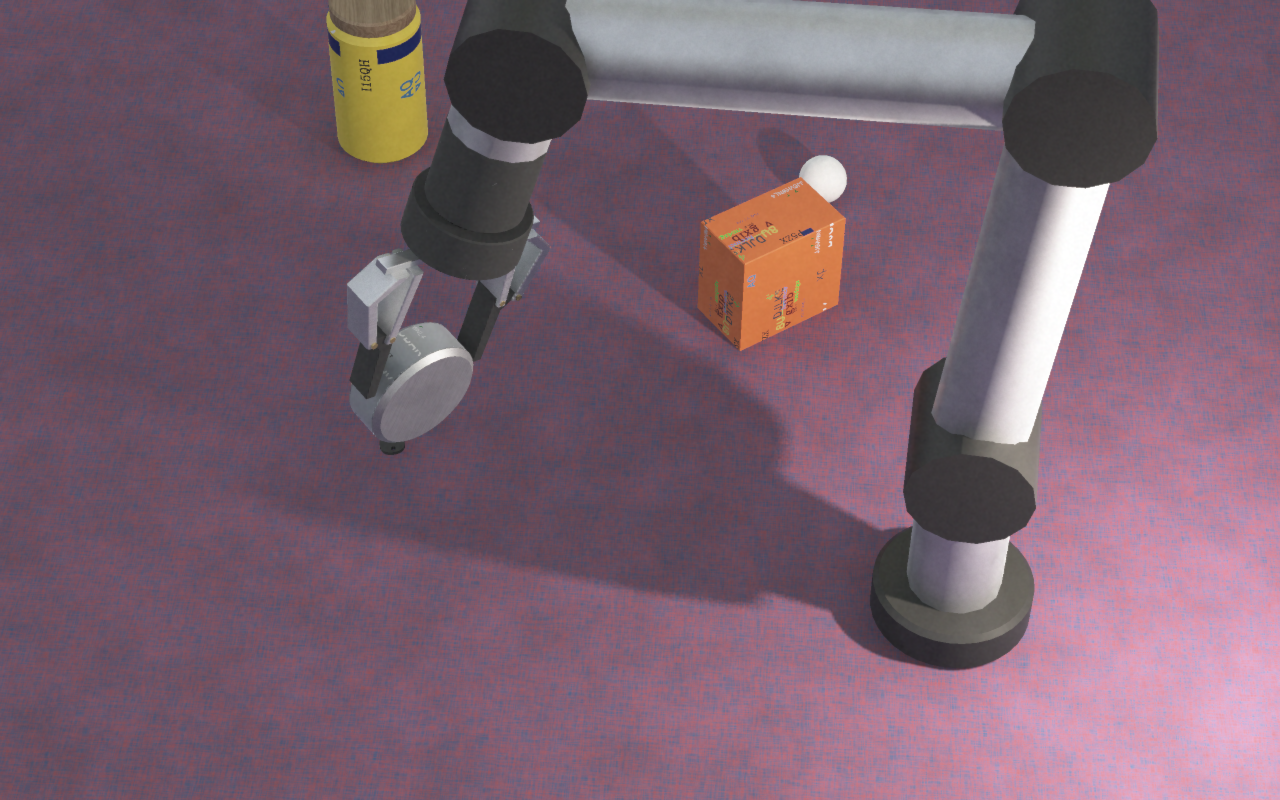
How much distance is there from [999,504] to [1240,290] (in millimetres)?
487

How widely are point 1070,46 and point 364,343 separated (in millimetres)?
502

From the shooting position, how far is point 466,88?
1.525 metres

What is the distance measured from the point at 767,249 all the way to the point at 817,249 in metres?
0.051

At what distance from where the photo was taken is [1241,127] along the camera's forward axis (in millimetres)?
2199

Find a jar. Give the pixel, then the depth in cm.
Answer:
(378, 78), 208.2 cm

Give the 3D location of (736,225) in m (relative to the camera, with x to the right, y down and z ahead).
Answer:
(0.074, -0.135, 1.966)

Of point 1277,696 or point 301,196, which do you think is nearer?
point 1277,696

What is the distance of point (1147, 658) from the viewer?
5.889 feet

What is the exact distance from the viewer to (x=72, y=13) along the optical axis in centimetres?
229.4

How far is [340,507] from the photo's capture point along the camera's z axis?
1886 mm

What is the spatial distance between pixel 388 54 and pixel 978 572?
0.672 metres

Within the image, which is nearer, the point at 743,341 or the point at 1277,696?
the point at 1277,696

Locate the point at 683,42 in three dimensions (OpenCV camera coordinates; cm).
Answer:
(2.5, -21.0, 149.4)

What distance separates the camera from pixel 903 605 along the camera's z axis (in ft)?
5.843

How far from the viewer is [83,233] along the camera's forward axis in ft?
6.860

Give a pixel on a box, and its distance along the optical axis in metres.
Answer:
(770, 263), 1.954 metres

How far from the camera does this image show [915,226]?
6.912 ft

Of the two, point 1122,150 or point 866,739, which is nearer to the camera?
point 1122,150
